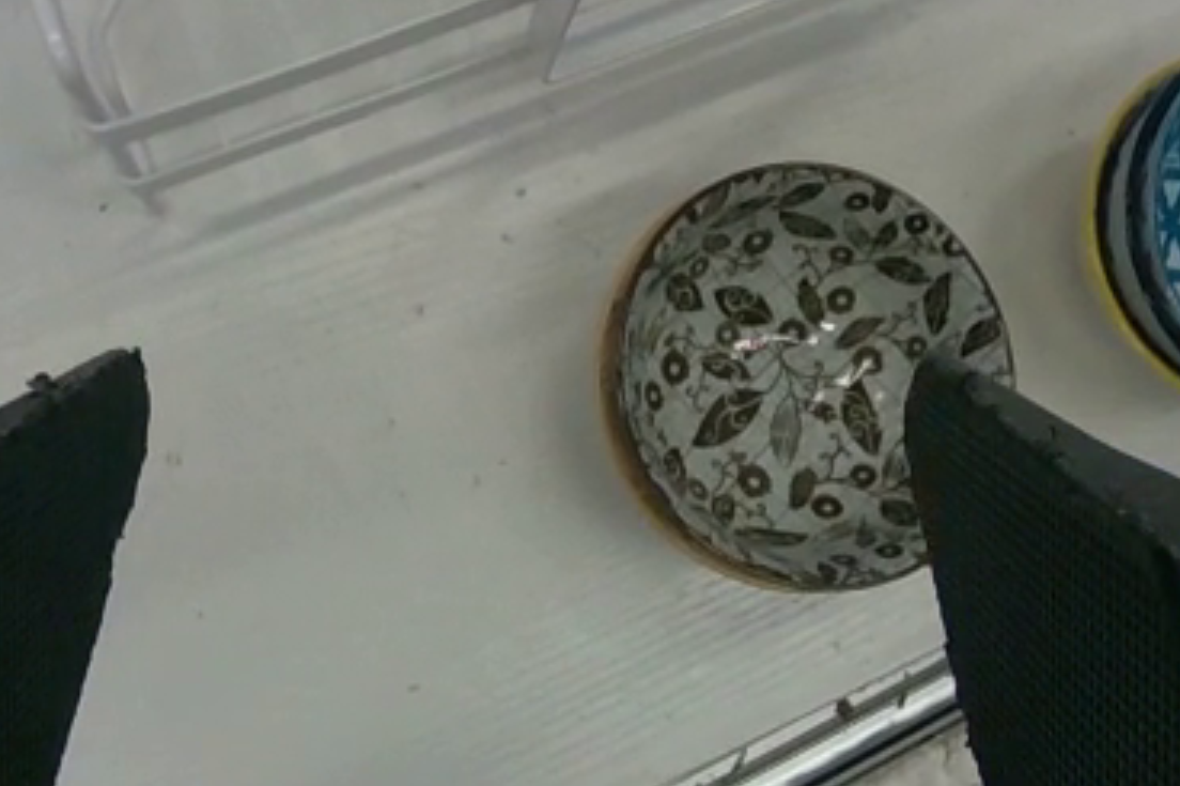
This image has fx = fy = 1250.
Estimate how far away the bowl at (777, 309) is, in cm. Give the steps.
True size ~ 11.8 cm
Edges: (706, 559), (885, 182)
Apparent size = sqrt((885 - 706)**2 + (559 - 182)**2) = 417 px
Depth = focal length * true size / apparent size = 1250 * 11.8 / 417 = 35.4 cm
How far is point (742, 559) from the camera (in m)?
0.33
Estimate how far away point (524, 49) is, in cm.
41.7
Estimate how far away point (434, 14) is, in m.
0.41
